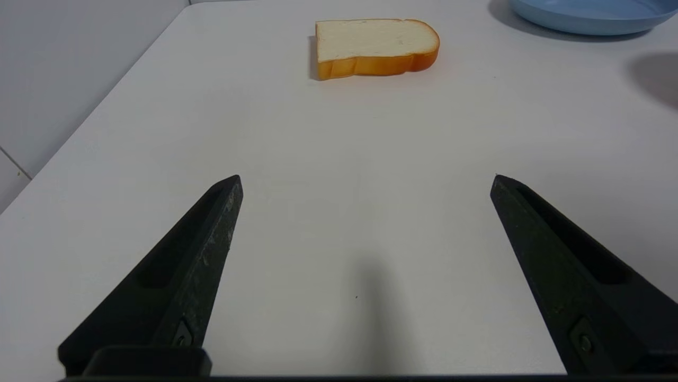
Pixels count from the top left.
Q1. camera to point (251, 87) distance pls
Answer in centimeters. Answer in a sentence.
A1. The range from the camera to point (251, 87) is 34.2 cm.

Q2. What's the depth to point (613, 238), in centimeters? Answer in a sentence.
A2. Looking through the camera, point (613, 238) is about 20.3 cm away.

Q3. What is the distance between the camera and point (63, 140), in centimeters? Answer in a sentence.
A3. Looking through the camera, point (63, 140) is about 30.5 cm away.

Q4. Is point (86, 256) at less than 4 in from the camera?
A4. no

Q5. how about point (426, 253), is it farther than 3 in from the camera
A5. yes

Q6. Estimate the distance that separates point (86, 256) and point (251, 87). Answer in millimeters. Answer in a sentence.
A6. Point (86, 256) and point (251, 87) are 209 mm apart.

